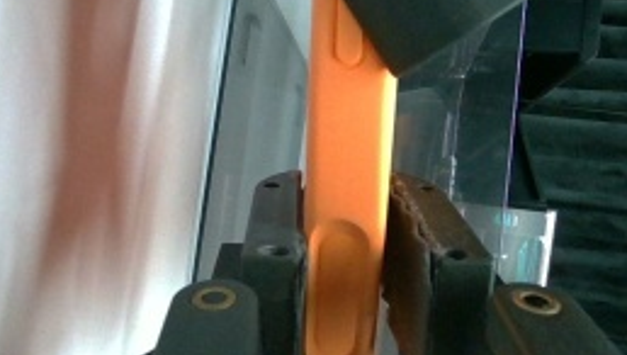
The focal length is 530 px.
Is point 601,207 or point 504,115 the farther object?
point 601,207

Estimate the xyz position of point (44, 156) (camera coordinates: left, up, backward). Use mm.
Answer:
(51, 4, -98)

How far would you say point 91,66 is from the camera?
0.11 m

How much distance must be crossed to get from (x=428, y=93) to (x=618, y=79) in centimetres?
215.1

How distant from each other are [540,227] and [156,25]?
166.4 centimetres

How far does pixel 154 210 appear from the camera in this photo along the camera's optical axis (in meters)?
0.15

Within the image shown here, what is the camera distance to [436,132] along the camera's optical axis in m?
0.18

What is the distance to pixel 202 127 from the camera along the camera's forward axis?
0.18 metres

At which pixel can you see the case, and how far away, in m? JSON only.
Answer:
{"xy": [348, 186], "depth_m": 0.076}

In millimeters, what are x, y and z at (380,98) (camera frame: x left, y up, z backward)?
(-9, 11, -72)

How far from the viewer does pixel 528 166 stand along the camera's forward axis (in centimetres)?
167.3

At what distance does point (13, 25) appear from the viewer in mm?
86

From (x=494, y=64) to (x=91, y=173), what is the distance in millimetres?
128

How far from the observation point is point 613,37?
2.00 meters

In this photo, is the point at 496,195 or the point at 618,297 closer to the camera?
the point at 496,195

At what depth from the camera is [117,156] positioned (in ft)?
0.41

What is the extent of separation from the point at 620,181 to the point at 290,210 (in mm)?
2243

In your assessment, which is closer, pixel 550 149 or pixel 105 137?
pixel 105 137
